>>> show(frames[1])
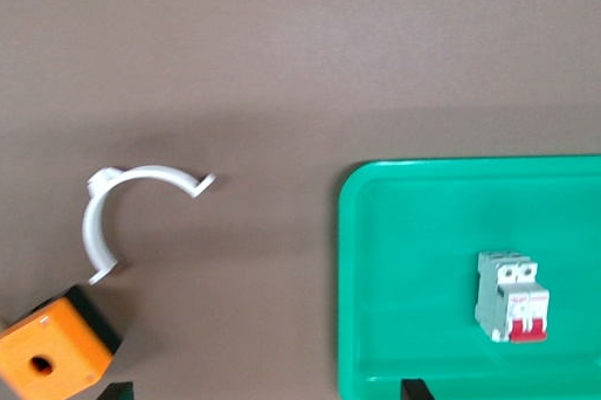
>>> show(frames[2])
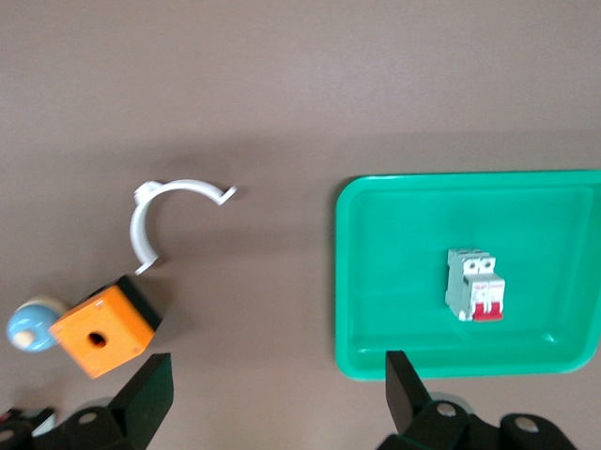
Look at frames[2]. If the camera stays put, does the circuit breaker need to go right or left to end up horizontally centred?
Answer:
left
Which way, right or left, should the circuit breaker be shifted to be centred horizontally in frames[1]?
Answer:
left
